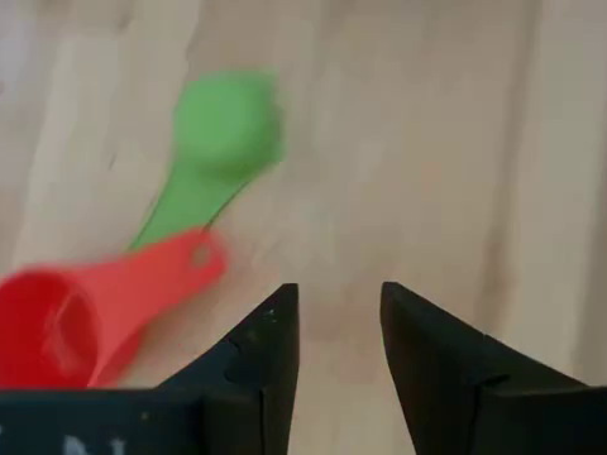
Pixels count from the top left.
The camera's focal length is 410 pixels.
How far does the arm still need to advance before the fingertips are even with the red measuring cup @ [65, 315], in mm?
about 115 millimeters
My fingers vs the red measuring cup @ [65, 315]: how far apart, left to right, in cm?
left by 15.3 centimeters
